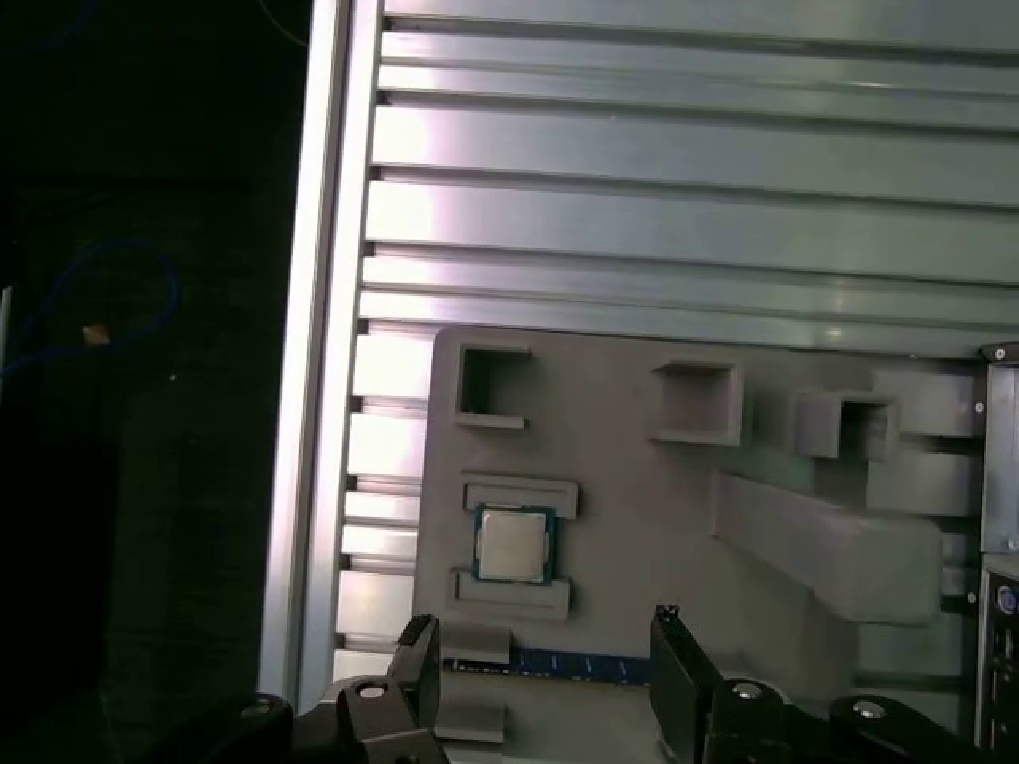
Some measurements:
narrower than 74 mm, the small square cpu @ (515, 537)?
Yes

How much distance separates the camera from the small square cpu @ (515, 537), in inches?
11.6 in

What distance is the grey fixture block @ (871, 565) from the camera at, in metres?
0.169 m

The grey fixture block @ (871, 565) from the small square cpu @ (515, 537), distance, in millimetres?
160 mm

